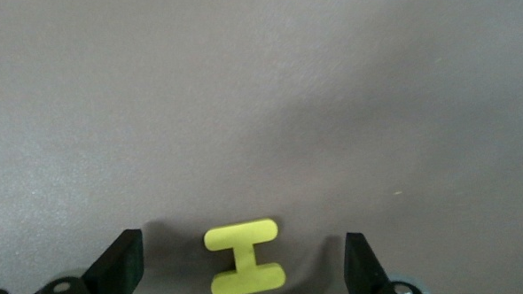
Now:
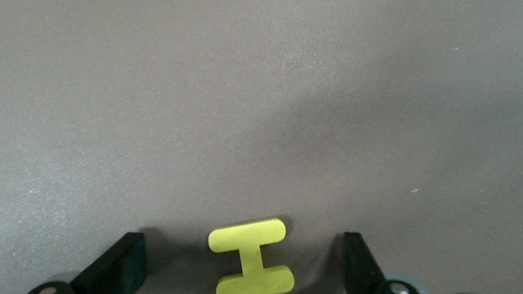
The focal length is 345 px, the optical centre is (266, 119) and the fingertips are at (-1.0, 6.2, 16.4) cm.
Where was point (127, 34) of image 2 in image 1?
[127, 41]
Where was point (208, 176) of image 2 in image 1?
[205, 179]
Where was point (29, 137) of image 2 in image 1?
[32, 140]
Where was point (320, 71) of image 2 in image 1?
[311, 79]
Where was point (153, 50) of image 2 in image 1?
[152, 57]
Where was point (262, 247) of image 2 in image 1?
[255, 245]
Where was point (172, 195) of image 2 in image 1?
[170, 196]
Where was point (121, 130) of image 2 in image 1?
[121, 134]
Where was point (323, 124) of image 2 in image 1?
[313, 130]
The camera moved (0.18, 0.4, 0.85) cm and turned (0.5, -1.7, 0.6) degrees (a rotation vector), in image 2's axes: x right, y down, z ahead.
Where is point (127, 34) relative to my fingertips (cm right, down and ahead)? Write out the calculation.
Match in image 1: (127, 41)
Lens distortion: small, but the point shifts too little to triangulate reliably
Depth by eye ~ 15.3 cm
Right of the camera = (x - centre x) * depth / focal length = (127 - 266) * 15.3 / 345 = -6.2 cm
Down from the camera = (y - centre y) * depth / focal length = (34 - 119) * 15.3 / 345 = -3.8 cm
Offset = (right, down, depth) - fingertips = (-6.2, -3.8, 15.3) - (-1.0, 6.2, 16.4) = (-5.2, -10.0, -1.1) cm
Between the fingers? no
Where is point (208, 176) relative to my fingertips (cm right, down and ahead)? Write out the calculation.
Match in image 1: (205, 179)
Lens distortion: small
With the camera's turn undone = (205, 179) rotated by (-0.5, 1.7, -0.6) degrees = (216, 182)
Parallax in x = 216 - 208 = 8 px, too small to triangulate
Depth by eye ~ 14.8 cm
Right of the camera = (x - centre x) * depth / focal length = (208 - 266) * 14.8 / 345 = -2.5 cm
Down from the camera = (y - centre y) * depth / focal length = (176 - 119) * 14.8 / 345 = 2.4 cm
Offset = (right, down, depth) - fingertips = (-2.5, 2.4, 14.8) - (-1.0, 6.2, 16.4) = (-1.5, -3.8, -1.6) cm
Between the fingers? no
